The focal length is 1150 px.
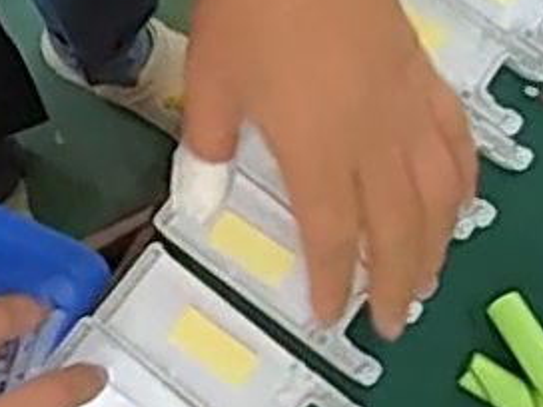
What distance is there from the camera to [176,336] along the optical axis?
1.507 feet

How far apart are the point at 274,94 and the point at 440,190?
0.241 ft

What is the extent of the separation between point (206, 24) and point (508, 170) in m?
0.166

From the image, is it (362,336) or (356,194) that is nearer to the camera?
(356,194)

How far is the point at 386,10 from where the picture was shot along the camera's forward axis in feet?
1.291

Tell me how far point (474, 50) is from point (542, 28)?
0.030m

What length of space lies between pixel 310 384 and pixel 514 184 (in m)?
0.119

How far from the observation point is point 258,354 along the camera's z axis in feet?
1.521

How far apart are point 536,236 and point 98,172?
77.6 centimetres

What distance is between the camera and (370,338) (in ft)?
1.514

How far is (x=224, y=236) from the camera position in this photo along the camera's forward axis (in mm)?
466

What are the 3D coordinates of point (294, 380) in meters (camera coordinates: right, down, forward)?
(0.008, 0.069, 0.464)

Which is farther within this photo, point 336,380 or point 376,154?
point 336,380

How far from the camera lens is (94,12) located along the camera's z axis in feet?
3.063

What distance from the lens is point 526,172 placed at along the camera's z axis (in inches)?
19.29

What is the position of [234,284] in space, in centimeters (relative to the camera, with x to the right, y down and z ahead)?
(-1.5, 3.2, 46.4)

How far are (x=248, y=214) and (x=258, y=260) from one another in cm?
2.0

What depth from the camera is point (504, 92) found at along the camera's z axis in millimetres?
501

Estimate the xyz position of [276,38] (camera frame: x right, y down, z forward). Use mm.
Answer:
(1, -54, 374)

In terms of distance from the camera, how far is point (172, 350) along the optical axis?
45.8cm
